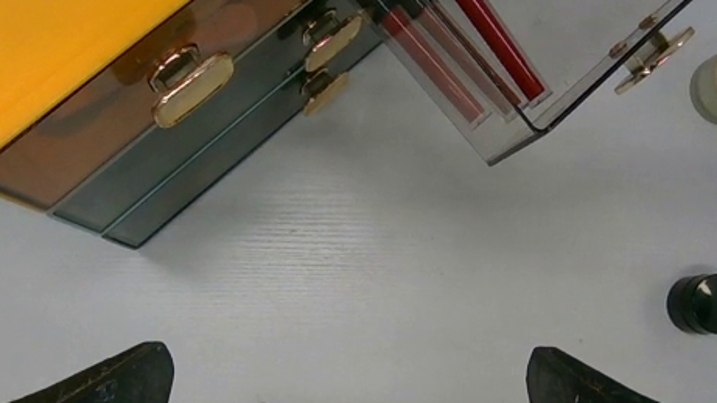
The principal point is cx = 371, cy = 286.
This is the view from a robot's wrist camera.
- What translation, in m, carries the fingertip point onto the round black compact? Express it along the camera axes: x right, y down, z forward.
= [0.249, -0.004, 0.289]
